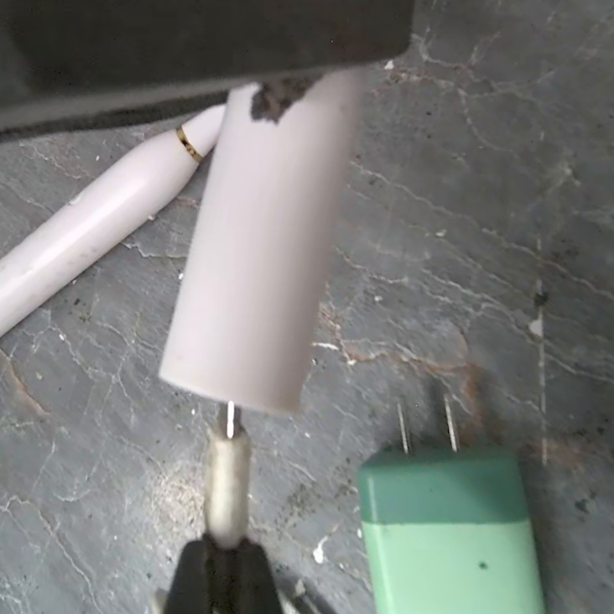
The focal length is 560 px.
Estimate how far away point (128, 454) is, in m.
0.214
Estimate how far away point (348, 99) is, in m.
0.094
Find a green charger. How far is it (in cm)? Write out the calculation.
Position in the image: (451, 548)
Endpoints: (368, 557), (532, 531)
Apparent size = √((532 − 368)² + (557 − 531)²) = 166 px
Physical size ≈ 4.1 cm
Depth = focal length × physical size / apparent size = 560 × 4.1 / 166 = 13.8 cm
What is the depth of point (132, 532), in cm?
20.8
